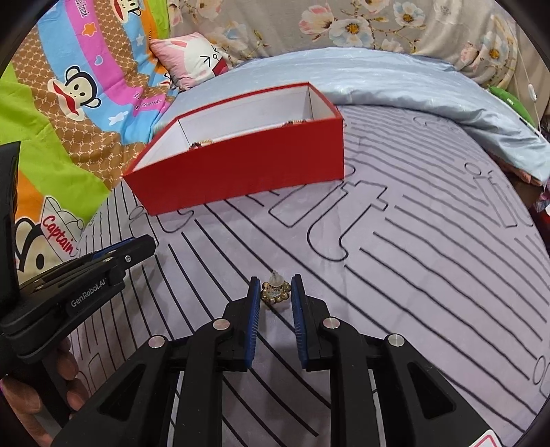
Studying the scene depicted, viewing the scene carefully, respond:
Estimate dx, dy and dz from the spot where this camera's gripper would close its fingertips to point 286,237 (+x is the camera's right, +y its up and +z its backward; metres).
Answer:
(0.007, 0.031, -0.041)

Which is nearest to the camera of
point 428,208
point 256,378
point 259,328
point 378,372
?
point 378,372

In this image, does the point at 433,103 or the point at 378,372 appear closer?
the point at 378,372

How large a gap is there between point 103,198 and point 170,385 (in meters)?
0.454

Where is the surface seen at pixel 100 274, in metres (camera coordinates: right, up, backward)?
(-0.092, -0.023, -0.082)

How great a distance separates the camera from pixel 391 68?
1.554 feet

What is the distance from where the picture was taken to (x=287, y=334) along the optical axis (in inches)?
4.84

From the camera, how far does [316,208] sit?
182 mm

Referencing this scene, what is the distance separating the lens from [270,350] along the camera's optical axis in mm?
118

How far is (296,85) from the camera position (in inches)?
10.71

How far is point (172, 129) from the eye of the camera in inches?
11.35

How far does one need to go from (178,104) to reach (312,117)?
1.575 feet

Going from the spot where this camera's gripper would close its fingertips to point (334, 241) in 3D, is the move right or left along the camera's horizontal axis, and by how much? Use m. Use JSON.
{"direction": "right", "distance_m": 0.044}

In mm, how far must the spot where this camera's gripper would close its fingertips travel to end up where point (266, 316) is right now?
22

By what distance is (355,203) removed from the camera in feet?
0.580

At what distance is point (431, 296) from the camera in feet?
0.362

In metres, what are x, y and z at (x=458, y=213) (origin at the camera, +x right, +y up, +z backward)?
(0.166, 0.017, -0.142)

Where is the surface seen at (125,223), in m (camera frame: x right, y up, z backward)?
(-0.203, 0.011, -0.237)

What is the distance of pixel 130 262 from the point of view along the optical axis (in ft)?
0.427

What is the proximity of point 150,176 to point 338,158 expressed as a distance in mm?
185

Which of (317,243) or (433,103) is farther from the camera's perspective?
(433,103)

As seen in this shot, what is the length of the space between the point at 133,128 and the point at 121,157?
0.089 meters

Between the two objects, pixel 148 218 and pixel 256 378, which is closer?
pixel 256 378

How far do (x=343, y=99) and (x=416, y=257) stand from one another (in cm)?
32.1

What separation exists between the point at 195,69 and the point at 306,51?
0.548 metres

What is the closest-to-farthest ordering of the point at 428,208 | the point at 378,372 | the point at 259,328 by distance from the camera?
1. the point at 378,372
2. the point at 259,328
3. the point at 428,208

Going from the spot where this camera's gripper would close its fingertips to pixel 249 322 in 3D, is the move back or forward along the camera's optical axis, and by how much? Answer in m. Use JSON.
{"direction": "back", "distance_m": 0.051}
